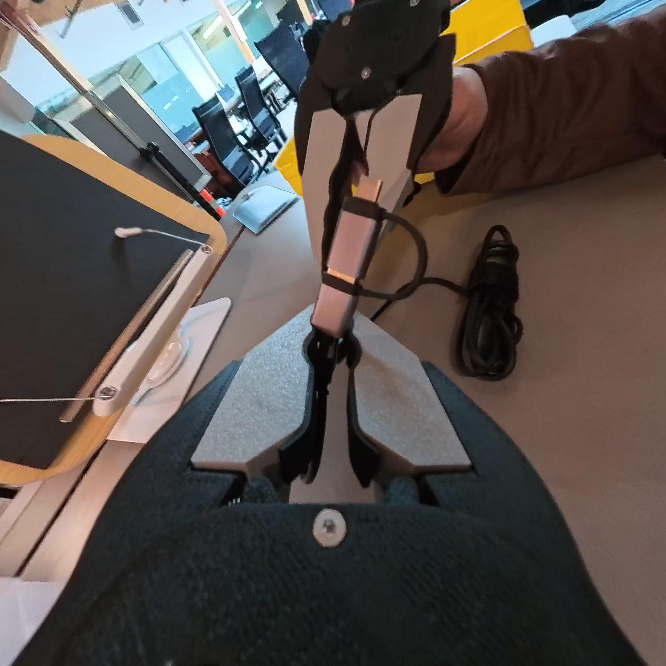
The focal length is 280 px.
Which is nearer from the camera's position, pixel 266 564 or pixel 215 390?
pixel 266 564

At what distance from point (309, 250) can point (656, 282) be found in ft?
1.121

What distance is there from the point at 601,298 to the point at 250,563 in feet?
0.753

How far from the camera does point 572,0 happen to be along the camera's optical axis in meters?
1.250

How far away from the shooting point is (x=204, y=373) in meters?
0.356

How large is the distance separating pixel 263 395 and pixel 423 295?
20.1 cm

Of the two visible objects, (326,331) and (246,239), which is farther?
(246,239)

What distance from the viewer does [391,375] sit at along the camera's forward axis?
0.293 ft

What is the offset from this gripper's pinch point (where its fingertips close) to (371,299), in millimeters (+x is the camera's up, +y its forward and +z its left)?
(19, 126, -38)

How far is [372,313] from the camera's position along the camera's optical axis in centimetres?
26.8

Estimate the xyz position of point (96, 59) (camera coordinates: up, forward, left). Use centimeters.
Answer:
(478.1, 487.9, 413.3)

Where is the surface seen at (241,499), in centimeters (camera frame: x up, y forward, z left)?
(-3.6, 6.0, 2.0)

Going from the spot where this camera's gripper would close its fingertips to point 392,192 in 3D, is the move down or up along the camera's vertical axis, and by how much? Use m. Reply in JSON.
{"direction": "up", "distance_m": 0.061}

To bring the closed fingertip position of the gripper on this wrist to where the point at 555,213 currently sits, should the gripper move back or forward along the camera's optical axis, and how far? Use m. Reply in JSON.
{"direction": "forward", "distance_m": 0.075}

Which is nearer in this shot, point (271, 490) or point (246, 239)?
point (271, 490)

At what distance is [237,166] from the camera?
8.495 feet

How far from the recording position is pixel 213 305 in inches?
17.96

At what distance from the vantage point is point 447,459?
0.065 meters

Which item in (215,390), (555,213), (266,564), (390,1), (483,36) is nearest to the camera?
(266,564)

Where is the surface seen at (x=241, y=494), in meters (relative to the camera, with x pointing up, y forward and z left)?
(-0.036, 0.061, 0.020)

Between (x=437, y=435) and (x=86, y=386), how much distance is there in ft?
0.990

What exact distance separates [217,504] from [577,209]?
0.983ft

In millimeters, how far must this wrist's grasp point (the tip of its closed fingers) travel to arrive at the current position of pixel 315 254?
39

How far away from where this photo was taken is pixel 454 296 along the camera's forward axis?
0.756 ft

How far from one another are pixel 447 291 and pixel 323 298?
164 millimetres

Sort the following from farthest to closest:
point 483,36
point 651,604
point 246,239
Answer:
point 246,239 → point 483,36 → point 651,604

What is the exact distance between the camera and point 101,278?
0.945 ft
